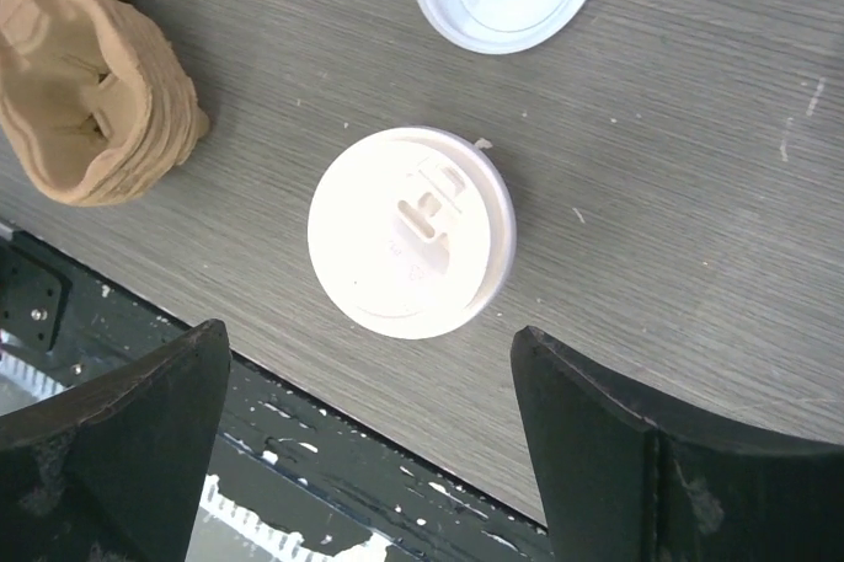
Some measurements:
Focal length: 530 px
the tan pulp cup tray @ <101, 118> left/right from fingers (m; count right as positive): -0.171
measured fingertip distance to the white lid @ <496, 11> (m): 0.211
